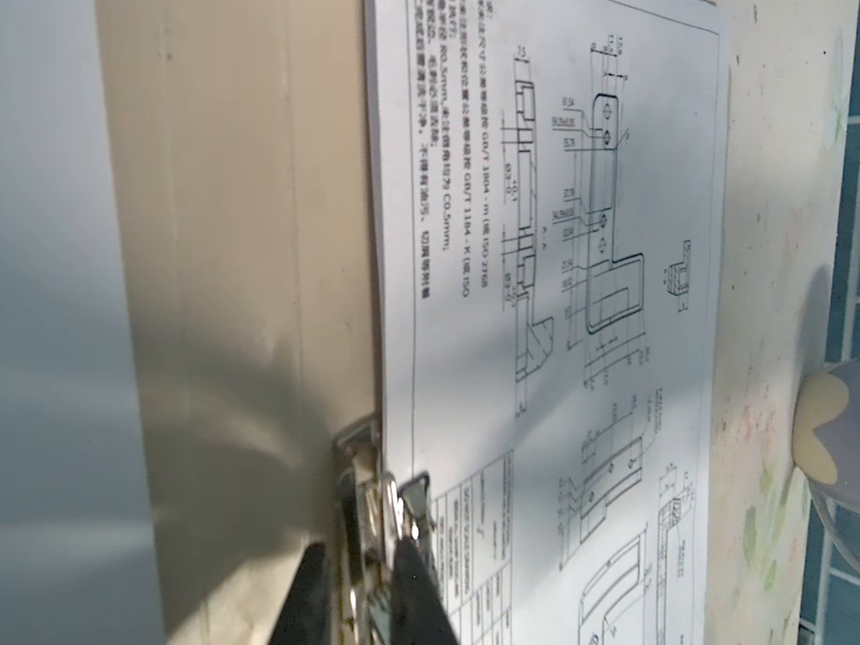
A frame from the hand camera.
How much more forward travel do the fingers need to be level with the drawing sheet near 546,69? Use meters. 0.092 m
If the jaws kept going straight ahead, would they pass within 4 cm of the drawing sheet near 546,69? no
